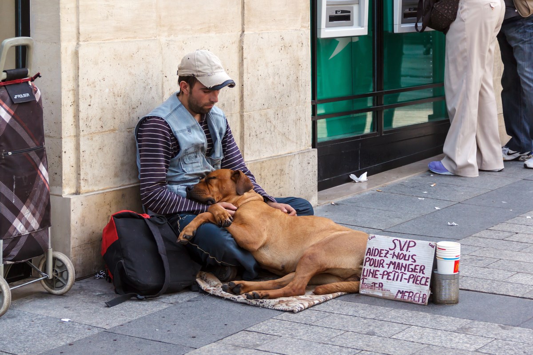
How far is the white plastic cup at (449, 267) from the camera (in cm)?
792.3
